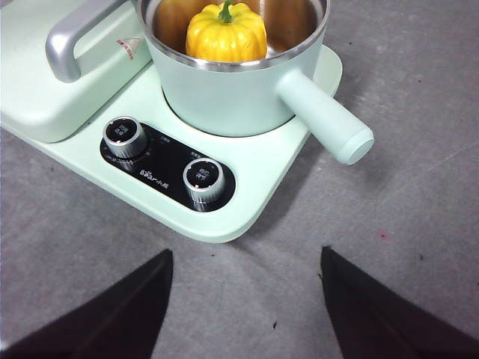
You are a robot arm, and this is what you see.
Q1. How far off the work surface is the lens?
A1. It's 30.9 cm up.

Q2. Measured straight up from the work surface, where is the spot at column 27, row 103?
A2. Its height is 8.8 cm.

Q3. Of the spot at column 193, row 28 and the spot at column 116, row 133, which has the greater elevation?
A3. It's the spot at column 193, row 28.

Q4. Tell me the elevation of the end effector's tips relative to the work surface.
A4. The drop is 18.8 cm.

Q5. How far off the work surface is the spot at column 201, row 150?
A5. Its height is 5.5 cm.

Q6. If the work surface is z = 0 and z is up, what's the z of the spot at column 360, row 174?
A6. Its height is 0.0 cm.

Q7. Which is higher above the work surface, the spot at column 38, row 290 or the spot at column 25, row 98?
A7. It's the spot at column 25, row 98.

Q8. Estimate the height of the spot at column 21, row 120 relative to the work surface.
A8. It's 8.2 cm up.

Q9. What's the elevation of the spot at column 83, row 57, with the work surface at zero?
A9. Its height is 9.3 cm.

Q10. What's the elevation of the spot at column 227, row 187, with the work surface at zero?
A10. Its height is 5.7 cm.

